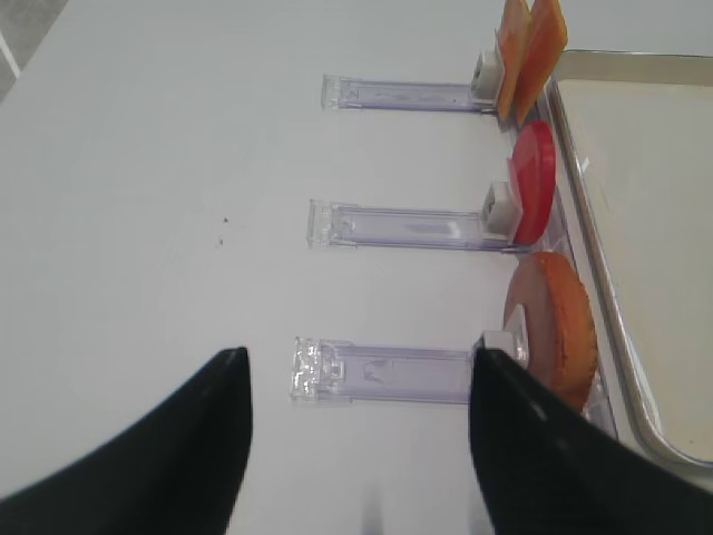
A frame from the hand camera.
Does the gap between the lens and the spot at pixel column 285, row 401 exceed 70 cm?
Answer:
No.
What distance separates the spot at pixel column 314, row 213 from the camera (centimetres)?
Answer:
37.8 cm.
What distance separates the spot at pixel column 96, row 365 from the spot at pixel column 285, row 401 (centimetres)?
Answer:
11.3 cm.
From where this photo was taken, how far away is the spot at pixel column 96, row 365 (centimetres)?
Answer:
31.6 cm.
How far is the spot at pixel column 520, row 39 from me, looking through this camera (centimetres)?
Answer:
37.3 cm.
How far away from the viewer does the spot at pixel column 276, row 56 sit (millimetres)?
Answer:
487 mm.
